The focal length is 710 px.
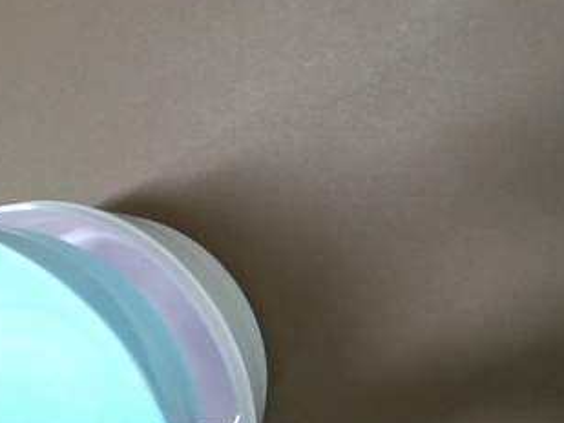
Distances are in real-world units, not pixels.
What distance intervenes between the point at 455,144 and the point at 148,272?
0.095m

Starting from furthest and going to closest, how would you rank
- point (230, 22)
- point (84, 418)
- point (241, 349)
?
point (230, 22)
point (241, 349)
point (84, 418)

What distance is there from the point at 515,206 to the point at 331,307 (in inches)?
2.43

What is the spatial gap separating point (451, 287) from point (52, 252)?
0.384 feet

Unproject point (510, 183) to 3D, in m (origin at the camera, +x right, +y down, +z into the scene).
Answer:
(0.063, -0.008, 0.201)

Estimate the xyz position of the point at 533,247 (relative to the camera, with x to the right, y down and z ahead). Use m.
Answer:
(0.070, 0.010, 0.201)

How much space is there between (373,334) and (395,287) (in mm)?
17

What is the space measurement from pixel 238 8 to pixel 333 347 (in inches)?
4.30

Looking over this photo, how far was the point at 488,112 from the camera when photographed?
200 millimetres

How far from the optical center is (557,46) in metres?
0.193

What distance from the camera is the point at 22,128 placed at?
24.5 cm

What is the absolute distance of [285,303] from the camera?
224 mm

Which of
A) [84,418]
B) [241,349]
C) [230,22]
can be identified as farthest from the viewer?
[230,22]

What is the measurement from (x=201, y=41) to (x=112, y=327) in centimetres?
11.8

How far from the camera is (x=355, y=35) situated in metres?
0.208

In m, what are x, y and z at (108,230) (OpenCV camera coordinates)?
(-0.053, 0.006, 0.213)

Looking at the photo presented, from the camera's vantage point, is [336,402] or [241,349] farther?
[336,402]

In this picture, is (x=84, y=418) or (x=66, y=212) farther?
(x=66, y=212)

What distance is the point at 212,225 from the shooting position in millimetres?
228

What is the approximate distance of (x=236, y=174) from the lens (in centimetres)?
22.4

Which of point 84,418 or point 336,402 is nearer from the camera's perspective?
point 84,418

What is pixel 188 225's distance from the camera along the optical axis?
231mm

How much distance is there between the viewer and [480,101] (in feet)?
0.658
